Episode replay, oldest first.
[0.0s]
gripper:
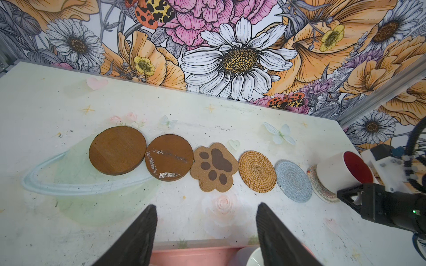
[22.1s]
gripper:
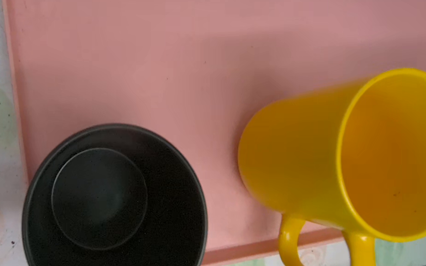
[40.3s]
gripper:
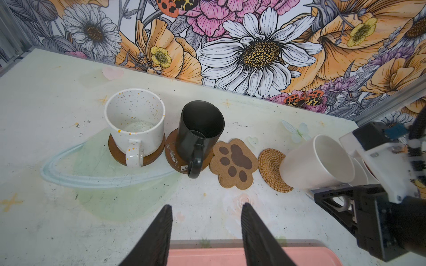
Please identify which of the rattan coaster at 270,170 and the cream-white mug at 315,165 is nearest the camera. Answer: cream-white mug
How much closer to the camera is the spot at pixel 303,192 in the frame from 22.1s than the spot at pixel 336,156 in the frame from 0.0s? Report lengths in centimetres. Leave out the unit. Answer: 19.0
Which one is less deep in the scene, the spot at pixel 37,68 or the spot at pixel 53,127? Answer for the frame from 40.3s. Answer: spot at pixel 53,127
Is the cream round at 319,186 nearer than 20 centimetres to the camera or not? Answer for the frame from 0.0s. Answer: No
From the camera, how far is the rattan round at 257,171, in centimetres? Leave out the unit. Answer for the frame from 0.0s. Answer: 39.3
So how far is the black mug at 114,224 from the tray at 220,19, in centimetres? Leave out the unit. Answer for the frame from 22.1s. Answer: 16.8
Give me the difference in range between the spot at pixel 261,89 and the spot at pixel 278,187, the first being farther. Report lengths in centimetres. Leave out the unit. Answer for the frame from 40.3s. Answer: 18.0
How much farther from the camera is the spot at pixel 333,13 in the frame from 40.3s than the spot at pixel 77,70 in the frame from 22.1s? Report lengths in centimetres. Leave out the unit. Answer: 14.8
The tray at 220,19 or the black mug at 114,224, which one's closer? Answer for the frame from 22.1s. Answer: black mug
